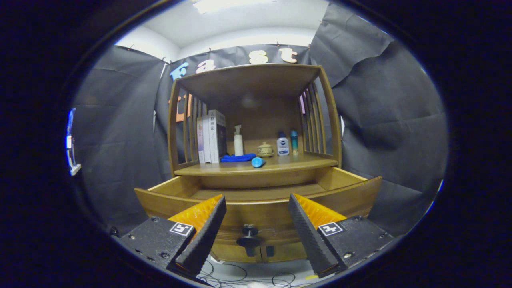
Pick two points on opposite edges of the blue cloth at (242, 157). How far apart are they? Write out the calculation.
True size ≈ 16.0 cm
Edges: (220, 159), (255, 156)
Size in the image = sqrt((255 - 220)^2 + (159 - 156)^2) = 35 px
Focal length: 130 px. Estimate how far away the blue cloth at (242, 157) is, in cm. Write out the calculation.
Depth = focal length * true size / size in the image = 130 * 16.0 / 35 = 59.4 cm
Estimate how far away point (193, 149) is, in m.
0.527
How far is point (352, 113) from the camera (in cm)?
71.9
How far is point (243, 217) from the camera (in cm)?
15.5
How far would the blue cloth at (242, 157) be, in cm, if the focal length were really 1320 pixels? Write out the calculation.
Depth = focal length * true size / size in the image = 1320 * 16.0 / 35 = 603.4 cm
